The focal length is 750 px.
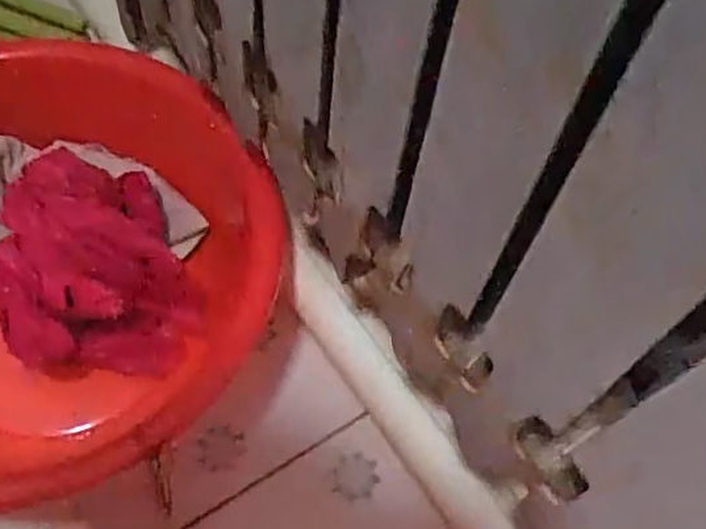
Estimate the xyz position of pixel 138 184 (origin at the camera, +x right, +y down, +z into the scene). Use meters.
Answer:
(-0.177, -0.064, 0.616)

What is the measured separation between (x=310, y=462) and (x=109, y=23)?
0.536 metres

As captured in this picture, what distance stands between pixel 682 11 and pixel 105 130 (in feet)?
1.777

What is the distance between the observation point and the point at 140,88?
0.621 metres

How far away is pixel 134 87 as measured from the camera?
61.9 cm

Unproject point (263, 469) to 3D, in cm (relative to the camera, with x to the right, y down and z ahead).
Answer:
(-7.1, 16.1, 58.2)

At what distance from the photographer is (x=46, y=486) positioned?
0.444m

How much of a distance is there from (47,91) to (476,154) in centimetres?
43.6

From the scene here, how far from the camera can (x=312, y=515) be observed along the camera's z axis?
570 mm

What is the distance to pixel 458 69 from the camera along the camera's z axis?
286 mm

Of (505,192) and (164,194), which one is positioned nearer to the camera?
(505,192)

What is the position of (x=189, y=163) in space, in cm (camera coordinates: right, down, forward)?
(-13.6, -8.2, 62.5)

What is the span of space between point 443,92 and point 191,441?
0.387 m

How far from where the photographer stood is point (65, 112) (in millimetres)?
630

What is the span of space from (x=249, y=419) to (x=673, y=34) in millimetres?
473

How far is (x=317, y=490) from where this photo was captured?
57.7 centimetres

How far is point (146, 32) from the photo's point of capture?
2.129 ft

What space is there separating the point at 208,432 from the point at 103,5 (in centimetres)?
50.2

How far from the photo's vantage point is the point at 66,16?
69.5 cm
